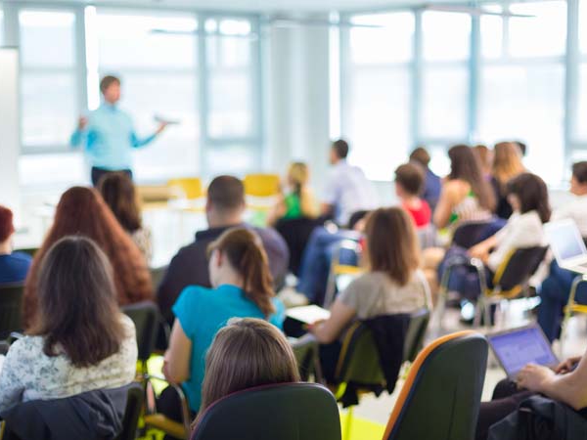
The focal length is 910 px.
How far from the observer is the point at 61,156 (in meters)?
10.3

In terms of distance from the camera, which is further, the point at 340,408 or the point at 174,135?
the point at 174,135

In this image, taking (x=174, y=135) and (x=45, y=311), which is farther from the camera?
(x=174, y=135)

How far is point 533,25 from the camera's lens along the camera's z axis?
10.3 meters

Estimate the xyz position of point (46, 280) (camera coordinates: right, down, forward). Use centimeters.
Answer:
(-79, 19, 290)

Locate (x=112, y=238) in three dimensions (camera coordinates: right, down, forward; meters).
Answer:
(-0.87, 0.09, 4.36)

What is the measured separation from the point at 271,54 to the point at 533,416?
971 centimetres

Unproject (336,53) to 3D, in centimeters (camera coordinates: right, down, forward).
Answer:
(58, -226, 1233)

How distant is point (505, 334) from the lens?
350 cm

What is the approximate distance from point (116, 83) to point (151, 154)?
3.21m

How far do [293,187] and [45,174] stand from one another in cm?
407

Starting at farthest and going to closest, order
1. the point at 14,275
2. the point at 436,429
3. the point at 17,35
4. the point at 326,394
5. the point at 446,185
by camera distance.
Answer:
the point at 17,35 > the point at 446,185 > the point at 14,275 > the point at 436,429 > the point at 326,394

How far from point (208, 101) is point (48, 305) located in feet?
29.4

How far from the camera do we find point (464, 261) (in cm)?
624

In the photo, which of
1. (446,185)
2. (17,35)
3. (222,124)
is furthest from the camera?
(222,124)

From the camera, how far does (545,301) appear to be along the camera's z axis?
598 centimetres

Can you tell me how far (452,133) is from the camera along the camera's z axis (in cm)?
1121

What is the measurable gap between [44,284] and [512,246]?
3.74 m

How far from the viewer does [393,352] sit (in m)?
3.89

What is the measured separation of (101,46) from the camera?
10.5m

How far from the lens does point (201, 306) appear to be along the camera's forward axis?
3226mm

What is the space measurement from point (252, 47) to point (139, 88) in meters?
1.86

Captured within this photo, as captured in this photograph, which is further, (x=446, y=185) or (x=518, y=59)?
(x=518, y=59)
